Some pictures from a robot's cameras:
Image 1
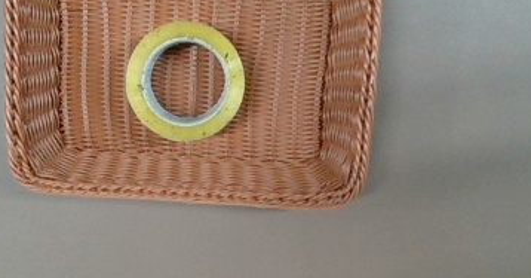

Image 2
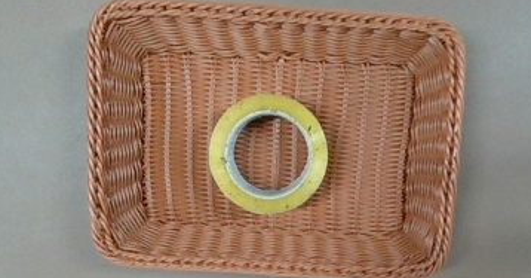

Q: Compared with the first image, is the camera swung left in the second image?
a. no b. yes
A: b.
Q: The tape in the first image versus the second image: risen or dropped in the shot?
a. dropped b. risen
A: b.
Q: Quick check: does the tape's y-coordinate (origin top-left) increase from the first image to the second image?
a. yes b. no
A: a.
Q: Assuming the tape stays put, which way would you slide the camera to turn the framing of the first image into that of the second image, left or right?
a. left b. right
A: a.
